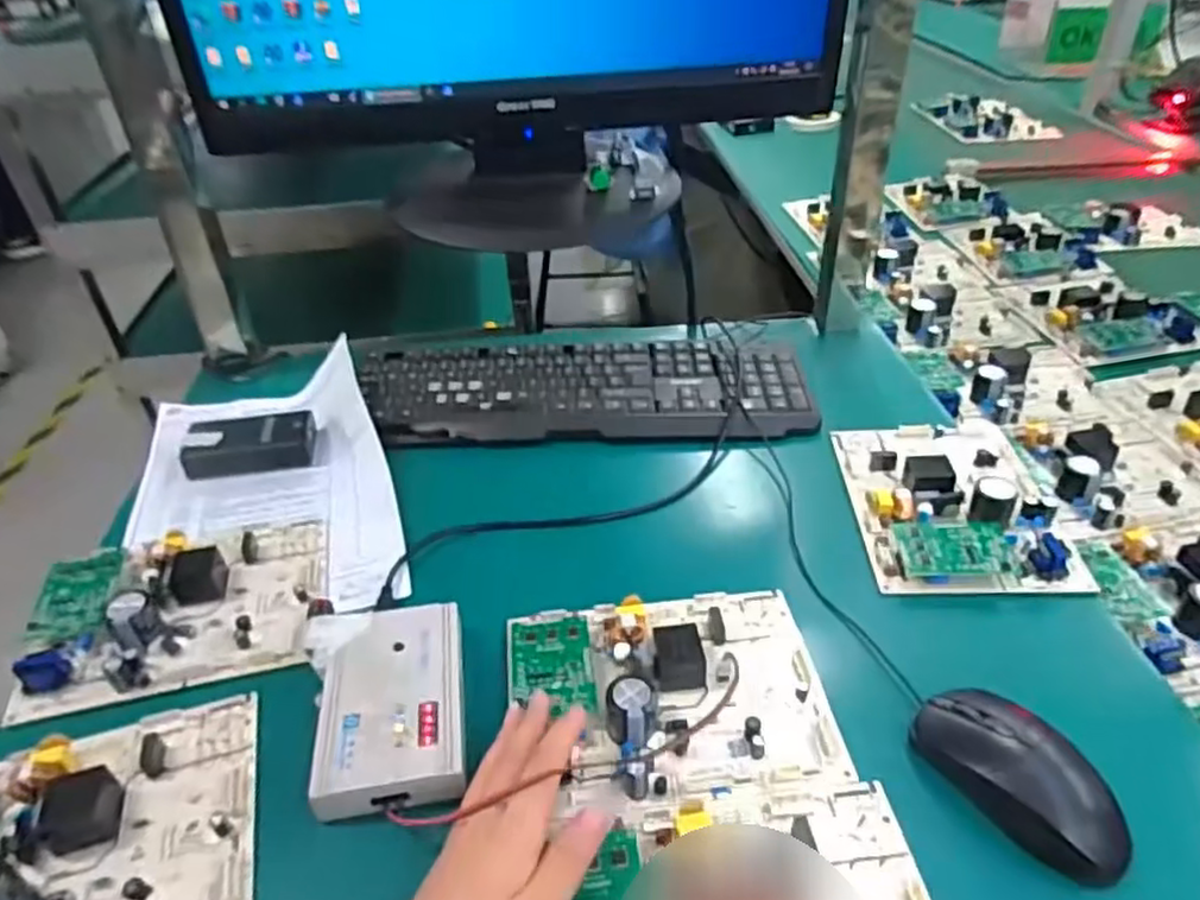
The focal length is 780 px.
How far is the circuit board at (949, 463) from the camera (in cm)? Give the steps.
Endpoints: (830, 434), (1097, 593)
True size: about 24.1 cm
Size in the image = sqrt((1097 - 830)^2 + (593 - 434)^2) = 311 px
Distance = focal length * true size / size in the image = 780 * 24.1 / 311 = 60.4 cm
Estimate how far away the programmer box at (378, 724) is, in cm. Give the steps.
Endpoints: (379, 611), (379, 813)
True size: about 12.0 cm
Size in the image = 813 - 611 = 202 px
Distance = focal length * true size / size in the image = 780 * 12.0 / 202 = 46.3 cm
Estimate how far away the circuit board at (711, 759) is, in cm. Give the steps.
Endpoints: (507, 673), (817, 673)
True size: about 18.6 cm
Size in the image = 817 - 507 = 310 px
Distance = focal length * true size / size in the image = 780 * 18.6 / 310 = 46.8 cm
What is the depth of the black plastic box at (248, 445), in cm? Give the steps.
Endpoints: (179, 453), (316, 437)
True size: about 12.0 cm
Size in the image = sqrt((316 - 179)^2 + (453 - 437)^2) = 138 px
Distance = focal length * true size / size in the image = 780 * 12.0 / 138 = 67.8 cm
